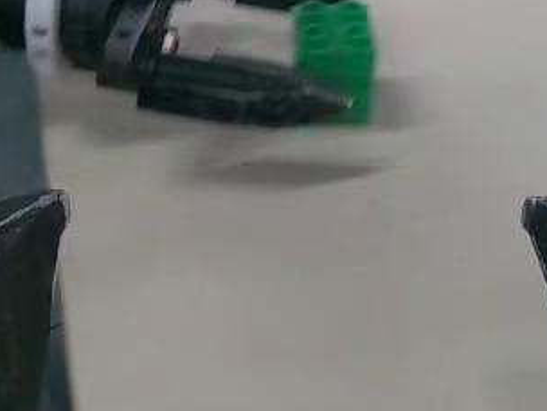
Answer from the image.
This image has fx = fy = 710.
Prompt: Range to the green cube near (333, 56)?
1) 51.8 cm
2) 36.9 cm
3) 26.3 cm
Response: 3)

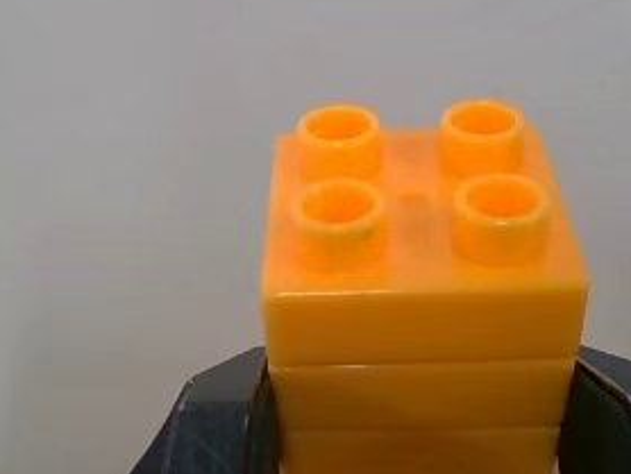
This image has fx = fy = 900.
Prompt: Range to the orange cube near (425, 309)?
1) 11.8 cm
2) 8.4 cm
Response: 2)

